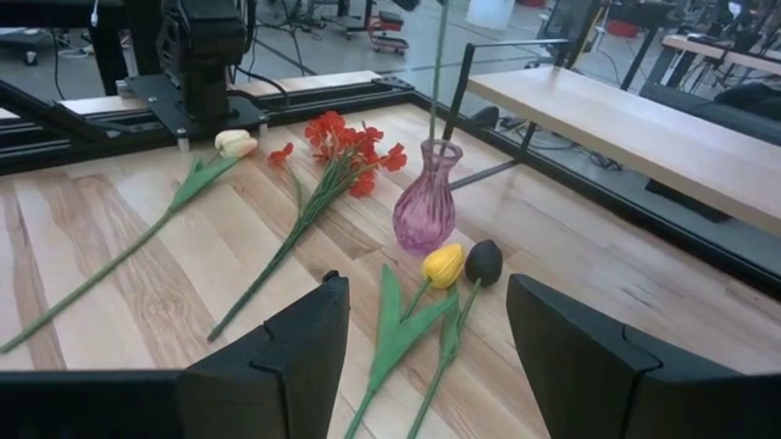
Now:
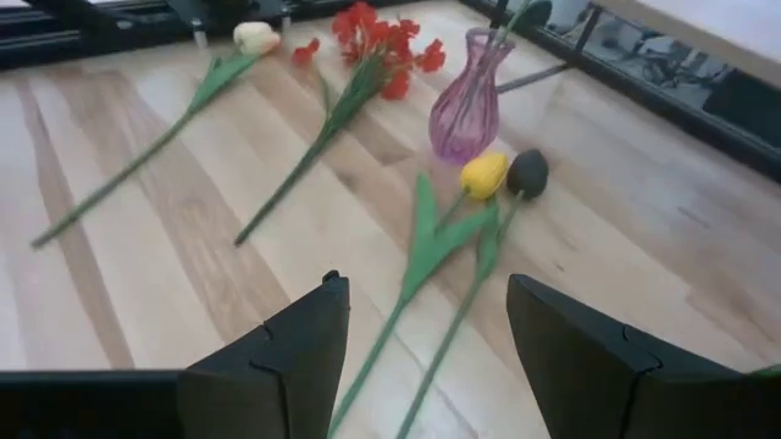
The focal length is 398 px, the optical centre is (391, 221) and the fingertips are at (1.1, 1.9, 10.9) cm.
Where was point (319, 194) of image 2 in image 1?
[291, 288]
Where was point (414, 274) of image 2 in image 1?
[381, 364]
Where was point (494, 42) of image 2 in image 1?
[446, 150]
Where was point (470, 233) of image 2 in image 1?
[433, 321]
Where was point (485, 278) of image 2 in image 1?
[448, 364]
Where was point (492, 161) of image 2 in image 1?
[451, 252]
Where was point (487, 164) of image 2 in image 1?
[446, 254]
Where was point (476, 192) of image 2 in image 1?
[438, 281]
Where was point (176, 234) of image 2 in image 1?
[149, 333]
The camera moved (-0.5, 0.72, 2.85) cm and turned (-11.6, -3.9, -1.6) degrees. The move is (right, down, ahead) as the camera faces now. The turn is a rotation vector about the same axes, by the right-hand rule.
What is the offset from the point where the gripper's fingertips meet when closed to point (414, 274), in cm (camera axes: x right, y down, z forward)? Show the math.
In image 1: (381, 364)
Lens distortion: small
Without the rotation = (381, 364) rotated by (11.6, 3.9, 1.6) degrees = (405, 278)
Parallax in x = 405 − 414 = -9 px, too small to triangulate
Depth ≈ 27.3 cm
Right of the camera = (x − centre x) × depth / focal length = (414 − 391) × 27.3 / 398 = 1.6 cm
Down from the camera = (y − centre y) × depth / focal length = (274 − 221) × 27.3 / 398 = 3.6 cm
From the fingertips = (right, down, depth) − fingertips = (1.6, 3.6, 27.3) − (1.1, 1.9, 10.9) = (0.5, 1.7, 16.4) cm
Between the fingers? no
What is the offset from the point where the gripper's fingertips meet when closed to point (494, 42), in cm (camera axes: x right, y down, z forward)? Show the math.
In image 1: (446, 150)
Lens distortion: small, but the shift is too small to rely on once the turn is undone
Depth ≈ 31.3 cm
Right of the camera ≈ 8.2 cm
Down from the camera ≈ -14.2 cm
From the fingertips = (right, down, depth) − fingertips = (8.2, -14.2, 31.3) − (1.1, 1.9, 10.9) = (7.1, -16.1, 20.4) cm
Between the fingers? no
